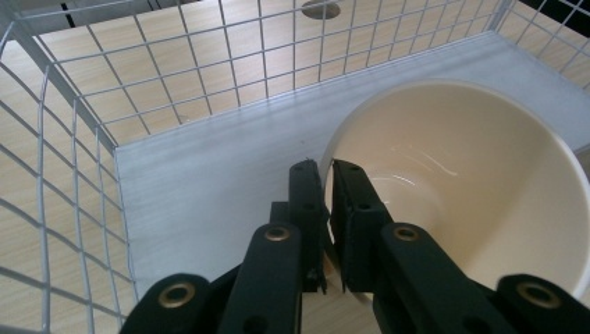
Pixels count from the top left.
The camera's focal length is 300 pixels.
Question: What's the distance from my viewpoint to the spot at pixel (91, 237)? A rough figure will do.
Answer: 205 millimetres.

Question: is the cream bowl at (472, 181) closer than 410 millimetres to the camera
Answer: Yep.

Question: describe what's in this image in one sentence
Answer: A black gripper has its fingers at the rim of a cream bowl in a wire-sided basket with a flat pale base, with a light wood-look surface around it.

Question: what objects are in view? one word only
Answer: bowl, basket, gripper

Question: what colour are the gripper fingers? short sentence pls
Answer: The gripper fingers are black.

